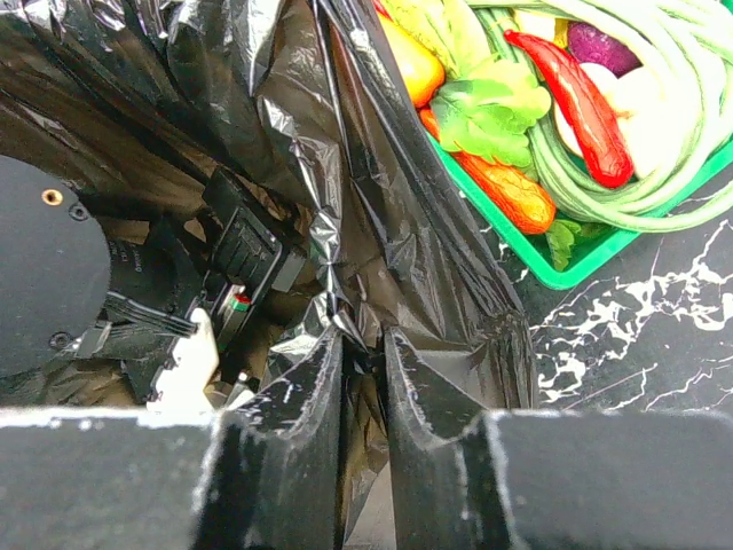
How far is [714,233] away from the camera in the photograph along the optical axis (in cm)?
36.4

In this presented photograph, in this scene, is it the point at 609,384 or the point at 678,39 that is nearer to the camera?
the point at 678,39

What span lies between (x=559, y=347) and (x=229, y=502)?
38.9 cm

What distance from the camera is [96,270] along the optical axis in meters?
0.127

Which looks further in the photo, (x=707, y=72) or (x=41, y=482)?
(x=707, y=72)

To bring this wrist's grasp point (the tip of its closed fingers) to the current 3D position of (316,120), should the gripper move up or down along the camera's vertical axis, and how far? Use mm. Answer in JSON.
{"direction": "up", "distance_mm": 68}

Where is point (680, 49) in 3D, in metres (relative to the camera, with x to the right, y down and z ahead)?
(0.208, -0.154, 0.298)

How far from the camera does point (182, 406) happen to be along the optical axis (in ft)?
0.615

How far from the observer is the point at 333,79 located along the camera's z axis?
134 mm

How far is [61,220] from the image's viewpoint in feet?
0.393

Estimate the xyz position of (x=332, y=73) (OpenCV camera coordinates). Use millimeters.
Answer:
(-11, -61, 133)

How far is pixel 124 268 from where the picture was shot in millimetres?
191

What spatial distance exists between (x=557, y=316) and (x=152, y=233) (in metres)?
0.319

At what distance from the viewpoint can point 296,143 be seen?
0.137m

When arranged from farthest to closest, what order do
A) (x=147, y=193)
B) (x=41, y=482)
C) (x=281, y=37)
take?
(x=147, y=193) > (x=281, y=37) > (x=41, y=482)

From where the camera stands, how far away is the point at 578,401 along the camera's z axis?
1.225ft

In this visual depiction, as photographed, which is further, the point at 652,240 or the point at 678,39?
the point at 652,240

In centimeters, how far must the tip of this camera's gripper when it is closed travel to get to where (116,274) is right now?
11.2

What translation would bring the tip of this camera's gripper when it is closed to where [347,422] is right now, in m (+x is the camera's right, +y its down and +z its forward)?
(-0.005, 0.022, -0.020)

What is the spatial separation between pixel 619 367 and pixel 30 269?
1.299 feet

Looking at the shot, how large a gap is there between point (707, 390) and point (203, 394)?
14.88 inches

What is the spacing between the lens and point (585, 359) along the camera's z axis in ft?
1.233

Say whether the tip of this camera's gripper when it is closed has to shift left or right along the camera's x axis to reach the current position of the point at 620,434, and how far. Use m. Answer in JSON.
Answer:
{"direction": "right", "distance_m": 0.021}

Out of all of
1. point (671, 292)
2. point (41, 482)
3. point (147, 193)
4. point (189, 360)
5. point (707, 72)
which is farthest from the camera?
point (671, 292)

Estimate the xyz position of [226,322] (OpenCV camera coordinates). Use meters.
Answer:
(-0.066, 0.019, 0.203)

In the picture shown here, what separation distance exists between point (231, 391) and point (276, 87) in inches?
4.51

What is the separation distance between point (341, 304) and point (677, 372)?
34.6cm
